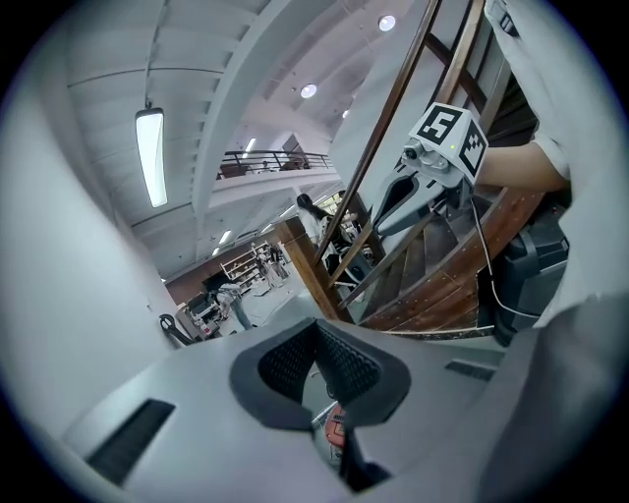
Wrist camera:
* **farther target (the point at (x=323, y=139), the point at (x=181, y=212)):** The point at (x=323, y=139)
* **distance from camera to the point at (x=369, y=116):** 4.8 ft
* **distance from camera to the point at (x=399, y=269):** 4.6 ft
* **the point at (x=373, y=223) observed depth:** 0.7 ft
* **camera proximity the point at (x=362, y=223) vs the point at (x=326, y=247):** The point at (x=326, y=247)
* **distance between the point at (x=373, y=223) and the point at (x=362, y=223):** 6.7 ft
* **estimated 3D distance, the point at (x=326, y=247) to the point at (x=399, y=269):** 3.0 ft
